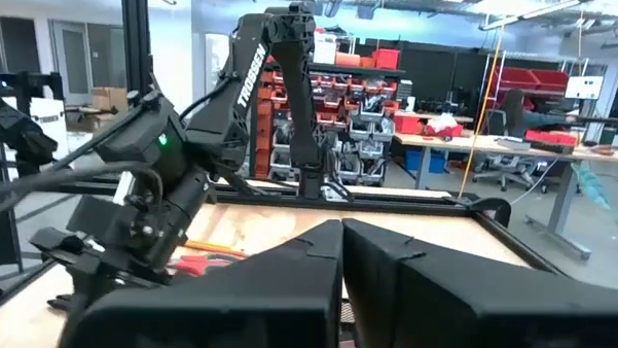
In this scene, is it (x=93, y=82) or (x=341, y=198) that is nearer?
(x=341, y=198)

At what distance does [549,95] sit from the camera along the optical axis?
147.04 inches

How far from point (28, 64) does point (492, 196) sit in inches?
211.67

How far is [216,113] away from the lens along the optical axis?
394mm

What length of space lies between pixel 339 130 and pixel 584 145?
1.83m

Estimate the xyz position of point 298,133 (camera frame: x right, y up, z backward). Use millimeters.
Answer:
(-21, 82, -672)

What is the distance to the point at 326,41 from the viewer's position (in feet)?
6.94

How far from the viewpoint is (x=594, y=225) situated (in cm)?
293.5

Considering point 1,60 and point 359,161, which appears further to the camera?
point 1,60

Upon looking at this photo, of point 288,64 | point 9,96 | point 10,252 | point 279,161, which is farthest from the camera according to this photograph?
point 9,96

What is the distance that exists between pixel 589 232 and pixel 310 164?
320.5 centimetres

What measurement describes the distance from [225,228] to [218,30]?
13.930 feet

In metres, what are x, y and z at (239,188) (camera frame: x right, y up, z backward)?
(-0.151, -0.032, -0.719)

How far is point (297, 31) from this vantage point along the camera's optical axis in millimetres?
500

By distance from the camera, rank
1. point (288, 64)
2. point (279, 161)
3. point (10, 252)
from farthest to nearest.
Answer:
point (279, 161) > point (10, 252) > point (288, 64)

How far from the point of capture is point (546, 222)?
2841mm

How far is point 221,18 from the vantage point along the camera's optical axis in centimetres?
422.4

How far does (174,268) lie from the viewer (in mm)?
466

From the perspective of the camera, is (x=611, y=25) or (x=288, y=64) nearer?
(x=288, y=64)

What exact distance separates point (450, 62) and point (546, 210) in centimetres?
193.1

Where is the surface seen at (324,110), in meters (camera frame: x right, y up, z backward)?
(0.104, 0.428, -2.258)

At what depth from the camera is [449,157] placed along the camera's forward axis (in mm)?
3945

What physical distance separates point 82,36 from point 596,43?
6.17 meters
